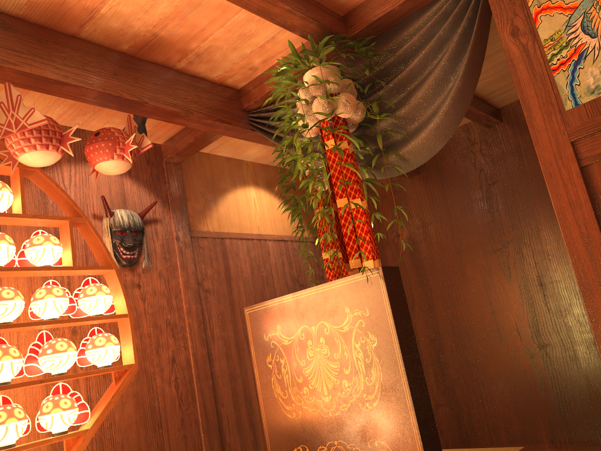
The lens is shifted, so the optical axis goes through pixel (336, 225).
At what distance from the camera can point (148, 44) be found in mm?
2477

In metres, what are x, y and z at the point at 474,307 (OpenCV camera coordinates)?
(1.11, 0.66, 4.19)

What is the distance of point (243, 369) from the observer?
3.48 m

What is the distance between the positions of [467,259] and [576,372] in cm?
114

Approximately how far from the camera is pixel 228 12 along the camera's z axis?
2.38m

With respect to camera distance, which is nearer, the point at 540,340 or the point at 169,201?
the point at 169,201

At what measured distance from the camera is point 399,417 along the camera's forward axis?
2011mm

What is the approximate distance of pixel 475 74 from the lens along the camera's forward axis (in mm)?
2228

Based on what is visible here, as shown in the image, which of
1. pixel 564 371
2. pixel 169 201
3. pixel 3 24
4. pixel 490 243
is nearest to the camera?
pixel 3 24

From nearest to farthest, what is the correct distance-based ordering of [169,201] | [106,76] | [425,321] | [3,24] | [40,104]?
[3,24], [106,76], [40,104], [169,201], [425,321]

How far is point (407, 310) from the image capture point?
2171 mm

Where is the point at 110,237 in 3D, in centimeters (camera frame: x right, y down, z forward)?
(-131, 7, 299)

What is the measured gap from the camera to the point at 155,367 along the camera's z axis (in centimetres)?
301

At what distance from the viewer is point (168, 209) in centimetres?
341

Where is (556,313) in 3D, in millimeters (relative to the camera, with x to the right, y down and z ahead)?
(1608, 646, 3795)

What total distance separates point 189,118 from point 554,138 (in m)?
1.80

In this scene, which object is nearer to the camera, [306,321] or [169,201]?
[306,321]

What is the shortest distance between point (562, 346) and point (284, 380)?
235cm

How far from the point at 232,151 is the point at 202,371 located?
161 centimetres

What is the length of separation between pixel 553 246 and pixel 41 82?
3.37 metres

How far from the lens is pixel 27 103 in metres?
2.74

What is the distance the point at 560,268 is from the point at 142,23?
3.15 meters

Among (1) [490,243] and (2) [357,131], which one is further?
(1) [490,243]
